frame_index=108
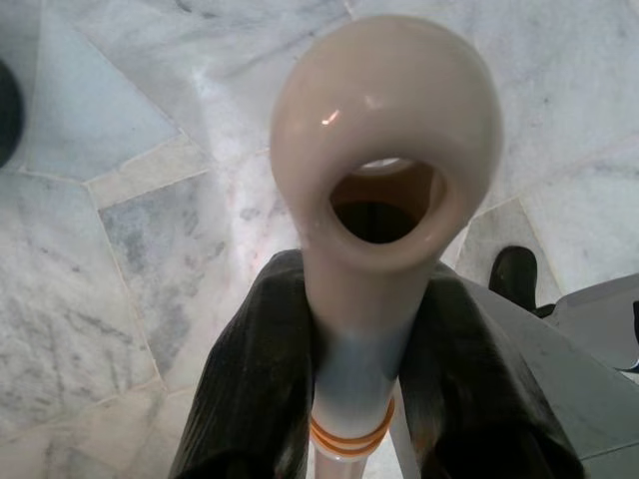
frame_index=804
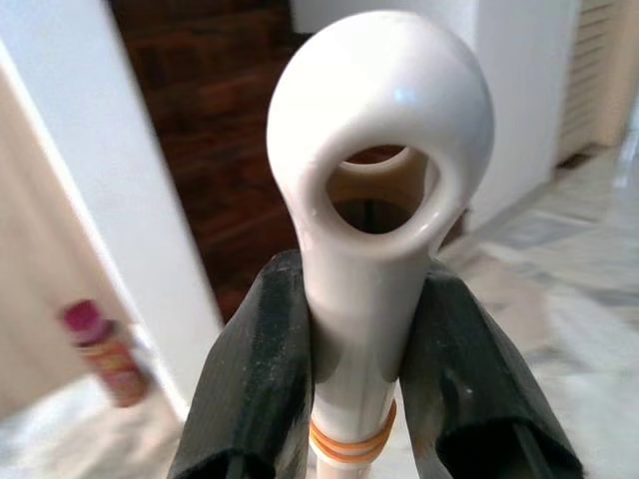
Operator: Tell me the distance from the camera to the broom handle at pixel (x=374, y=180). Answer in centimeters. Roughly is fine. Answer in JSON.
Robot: {"answer_cm": 7}
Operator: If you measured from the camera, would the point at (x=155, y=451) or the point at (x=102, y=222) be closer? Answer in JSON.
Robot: {"answer": "point at (x=102, y=222)"}
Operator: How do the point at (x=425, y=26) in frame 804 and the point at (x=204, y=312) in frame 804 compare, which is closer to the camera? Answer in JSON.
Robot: {"answer": "point at (x=425, y=26) in frame 804"}
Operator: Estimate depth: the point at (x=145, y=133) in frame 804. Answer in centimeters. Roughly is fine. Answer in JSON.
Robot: {"answer_cm": 68}
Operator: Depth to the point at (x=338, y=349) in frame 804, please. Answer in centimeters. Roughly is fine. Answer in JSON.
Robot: {"answer_cm": 7}
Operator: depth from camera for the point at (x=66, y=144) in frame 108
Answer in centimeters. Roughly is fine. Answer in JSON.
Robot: {"answer_cm": 65}
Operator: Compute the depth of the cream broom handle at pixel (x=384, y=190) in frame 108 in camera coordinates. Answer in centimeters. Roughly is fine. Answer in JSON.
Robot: {"answer_cm": 7}
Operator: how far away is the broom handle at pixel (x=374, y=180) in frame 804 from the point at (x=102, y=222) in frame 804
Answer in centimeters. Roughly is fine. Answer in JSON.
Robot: {"answer_cm": 75}
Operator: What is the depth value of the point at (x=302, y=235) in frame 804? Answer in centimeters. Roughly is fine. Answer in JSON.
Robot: {"answer_cm": 6}
